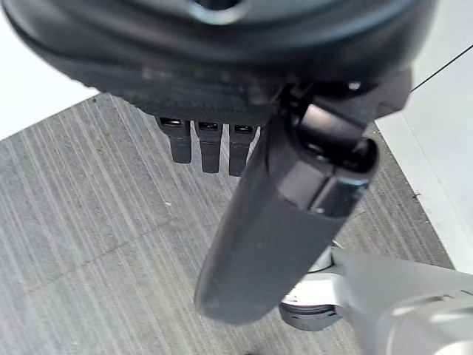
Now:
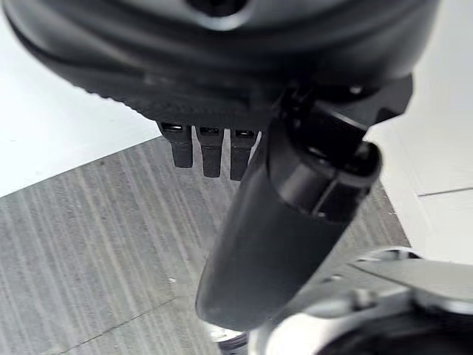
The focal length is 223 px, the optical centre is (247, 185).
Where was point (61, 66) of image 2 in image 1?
on the gripper
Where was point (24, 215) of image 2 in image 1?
[28, 151]
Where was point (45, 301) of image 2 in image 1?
[51, 227]
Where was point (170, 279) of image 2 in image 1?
[165, 203]
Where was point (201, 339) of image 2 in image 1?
[198, 256]
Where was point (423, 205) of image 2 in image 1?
hidden
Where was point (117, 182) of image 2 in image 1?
[109, 117]
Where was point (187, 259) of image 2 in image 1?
[180, 184]
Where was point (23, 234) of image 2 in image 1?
[28, 168]
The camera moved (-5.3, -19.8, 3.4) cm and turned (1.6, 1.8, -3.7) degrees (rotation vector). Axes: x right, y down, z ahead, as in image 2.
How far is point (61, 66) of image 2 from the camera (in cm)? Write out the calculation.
Match in image 1: it moves with the camera, so can't triangulate
Depth by eye: about 5.1 cm
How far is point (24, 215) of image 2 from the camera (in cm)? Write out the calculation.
Match in image 1: (28, 151)
Lens distortion: small
Corrected for the turn = (28, 151) rotated by (-1.6, -1.8, 3.7) degrees = (17, 142)
Disparity in y = 142 - 215 = -73 px
Pixels from centre = 142 - 185 = -43 px
Depth = (focal length * move down - pixels from centre * move ahead) / disparity = (223 * (-19.8) - (-43) * 3.4) / (-73) = (-4415.4 - (-146.2)) / (-73) = -4269.2 / (-73) = 58.5 cm
